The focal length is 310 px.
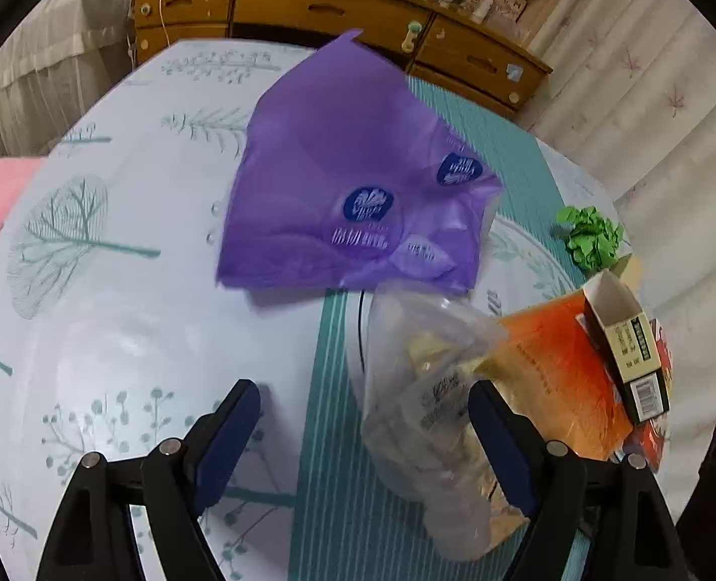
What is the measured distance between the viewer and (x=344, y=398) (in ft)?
0.41

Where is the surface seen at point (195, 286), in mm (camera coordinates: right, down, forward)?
(-73, -2, 126)

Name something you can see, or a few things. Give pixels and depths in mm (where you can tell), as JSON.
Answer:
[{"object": "clear bag", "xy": [428, 390]}, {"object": "table", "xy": [111, 315], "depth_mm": 108}]

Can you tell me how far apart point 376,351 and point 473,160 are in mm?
96

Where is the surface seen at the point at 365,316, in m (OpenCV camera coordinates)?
(0.003, 0.012, 0.144)

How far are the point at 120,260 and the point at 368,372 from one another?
13.1cm

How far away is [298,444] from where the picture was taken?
11.1 cm

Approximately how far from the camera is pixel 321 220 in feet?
0.37

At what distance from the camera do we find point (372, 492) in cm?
10.9

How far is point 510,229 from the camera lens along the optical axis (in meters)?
0.21

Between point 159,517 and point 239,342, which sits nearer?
point 159,517

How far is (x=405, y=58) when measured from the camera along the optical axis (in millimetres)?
608

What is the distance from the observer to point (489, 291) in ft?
0.57

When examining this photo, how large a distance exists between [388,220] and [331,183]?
0.115ft

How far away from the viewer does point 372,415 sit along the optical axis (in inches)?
4.69

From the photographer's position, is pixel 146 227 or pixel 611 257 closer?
pixel 146 227

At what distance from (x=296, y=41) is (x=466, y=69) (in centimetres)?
42.9

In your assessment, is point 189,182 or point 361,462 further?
point 189,182
